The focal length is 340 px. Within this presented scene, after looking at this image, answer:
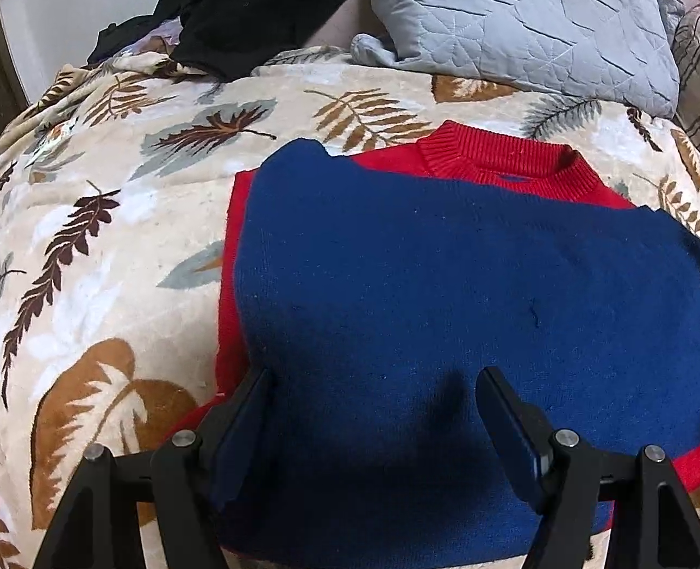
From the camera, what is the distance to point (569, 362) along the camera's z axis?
0.128m

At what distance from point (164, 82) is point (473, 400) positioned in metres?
0.553

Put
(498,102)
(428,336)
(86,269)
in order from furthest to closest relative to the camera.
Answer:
(498,102), (86,269), (428,336)

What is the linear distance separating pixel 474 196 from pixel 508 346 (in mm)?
114

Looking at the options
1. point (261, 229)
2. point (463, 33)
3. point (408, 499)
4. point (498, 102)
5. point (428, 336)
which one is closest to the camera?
point (408, 499)

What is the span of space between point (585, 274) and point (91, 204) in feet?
1.285

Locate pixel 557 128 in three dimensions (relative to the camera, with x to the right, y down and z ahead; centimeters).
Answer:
(24.1, -18.5, 30.7)

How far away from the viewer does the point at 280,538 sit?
94mm

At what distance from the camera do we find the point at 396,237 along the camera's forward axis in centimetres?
17.4

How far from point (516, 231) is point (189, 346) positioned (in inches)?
7.90

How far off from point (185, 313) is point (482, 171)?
0.235m

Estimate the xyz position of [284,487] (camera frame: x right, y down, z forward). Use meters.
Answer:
(-0.025, 0.074, 0.105)

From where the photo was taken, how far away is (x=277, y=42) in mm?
387

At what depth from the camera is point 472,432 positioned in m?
0.115

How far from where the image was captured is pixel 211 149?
0.269 meters

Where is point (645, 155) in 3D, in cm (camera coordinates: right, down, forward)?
(38.3, -17.1, 28.4)

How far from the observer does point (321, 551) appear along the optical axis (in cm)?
9.1

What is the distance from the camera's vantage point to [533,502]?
5.9cm

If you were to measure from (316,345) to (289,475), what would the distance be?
5.5cm

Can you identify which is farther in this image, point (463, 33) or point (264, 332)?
point (463, 33)

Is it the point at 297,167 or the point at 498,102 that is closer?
the point at 297,167

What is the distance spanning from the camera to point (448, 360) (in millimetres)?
133
